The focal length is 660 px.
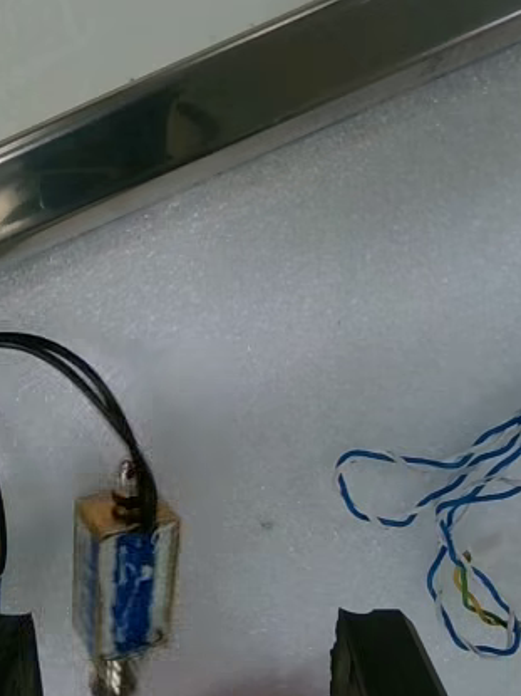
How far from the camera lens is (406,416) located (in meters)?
0.136

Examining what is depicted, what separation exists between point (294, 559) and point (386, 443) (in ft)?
0.104

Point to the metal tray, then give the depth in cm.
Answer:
(221, 116), 8.3 cm

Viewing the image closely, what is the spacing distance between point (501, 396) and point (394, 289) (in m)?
0.034

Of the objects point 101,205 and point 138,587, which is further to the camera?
point 138,587

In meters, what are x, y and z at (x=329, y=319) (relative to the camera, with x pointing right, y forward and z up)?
(0.013, 0.126, 0.005)

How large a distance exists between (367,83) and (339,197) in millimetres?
34

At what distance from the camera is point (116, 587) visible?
4.83 inches

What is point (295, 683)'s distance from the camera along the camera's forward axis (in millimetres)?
154

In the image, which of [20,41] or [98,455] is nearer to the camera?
[20,41]

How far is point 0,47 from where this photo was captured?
0.101 m

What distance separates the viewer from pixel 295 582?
14.4cm

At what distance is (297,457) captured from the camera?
13.4cm

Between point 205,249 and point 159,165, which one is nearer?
point 159,165

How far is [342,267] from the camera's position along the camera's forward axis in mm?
123

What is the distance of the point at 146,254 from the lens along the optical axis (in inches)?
4.50

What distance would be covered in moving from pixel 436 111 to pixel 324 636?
11.2 cm

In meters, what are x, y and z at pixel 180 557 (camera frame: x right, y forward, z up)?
(-0.017, 0.136, -0.043)
